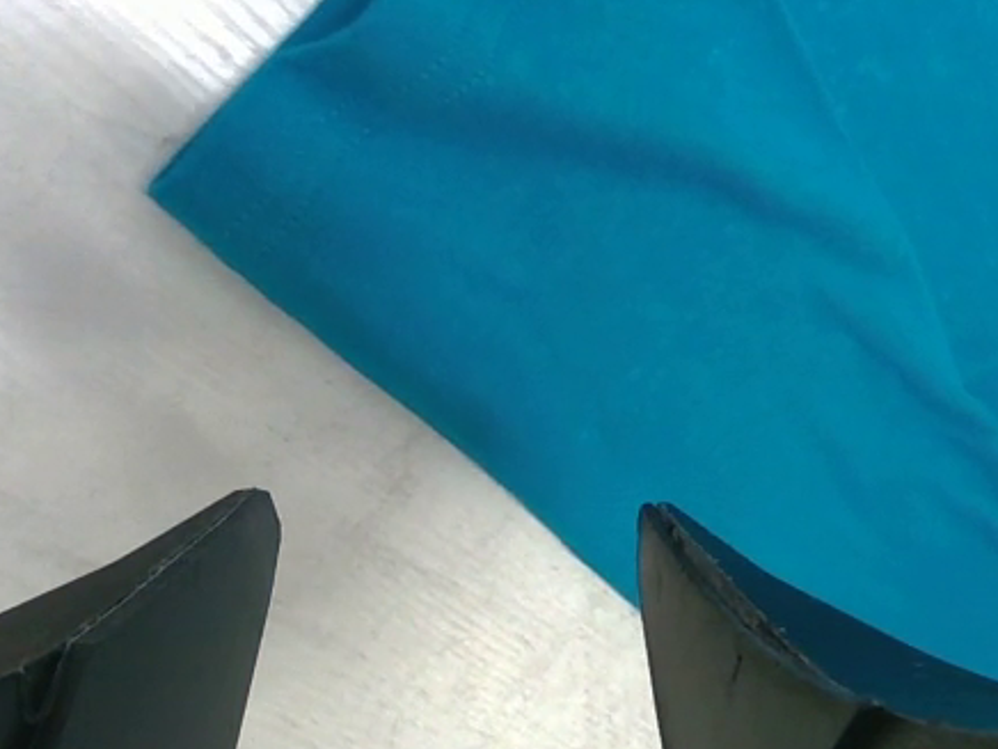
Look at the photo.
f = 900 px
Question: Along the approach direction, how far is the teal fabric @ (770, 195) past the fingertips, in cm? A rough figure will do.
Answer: 9 cm

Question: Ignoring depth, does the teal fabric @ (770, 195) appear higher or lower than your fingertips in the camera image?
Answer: Higher

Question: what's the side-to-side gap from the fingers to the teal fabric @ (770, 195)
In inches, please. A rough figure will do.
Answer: Right by 3 in

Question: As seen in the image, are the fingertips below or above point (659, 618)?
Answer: Above

